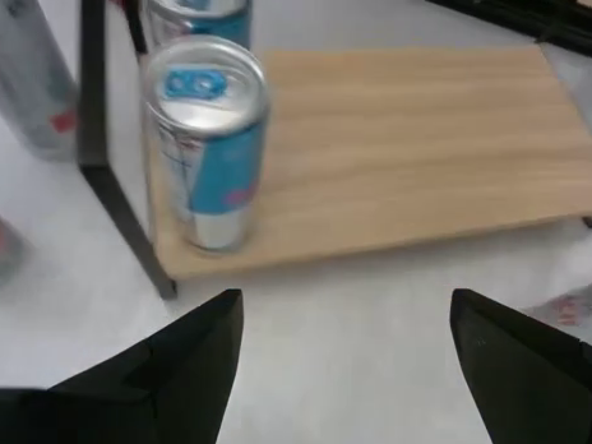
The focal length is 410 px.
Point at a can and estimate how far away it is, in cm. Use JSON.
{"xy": [207, 97], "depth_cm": 16.8}
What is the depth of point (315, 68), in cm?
36.1
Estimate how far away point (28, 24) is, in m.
0.236
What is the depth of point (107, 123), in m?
0.157
